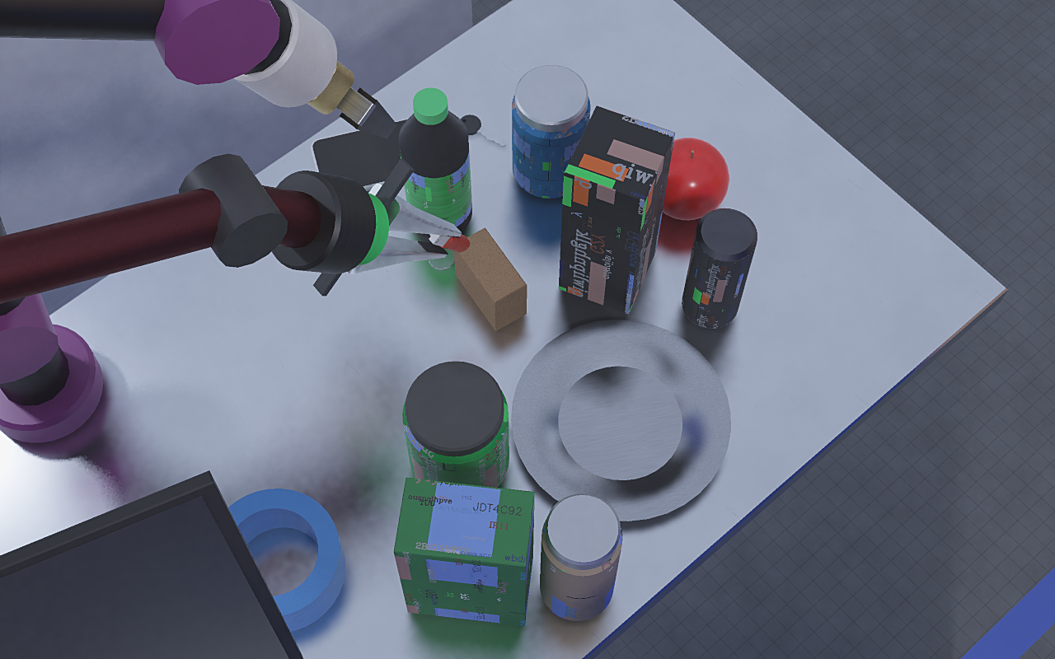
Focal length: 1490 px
the jar at 457,426 vs the spot at pixel 624,101 nearer - The jar at 457,426
line length the jar at 457,426 to the box at 613,207 - 0.7 feet
foreground pick, the plate at 621,418 vs the spot at pixel 67,213 - The plate at 621,418
true distance the spot at pixel 747,492 to the plate at 621,418 - 0.4 feet
